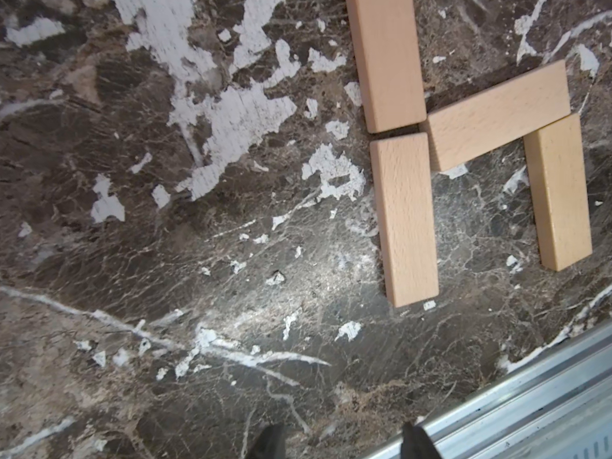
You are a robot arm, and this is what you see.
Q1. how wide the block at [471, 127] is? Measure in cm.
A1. 3.0 centimeters.

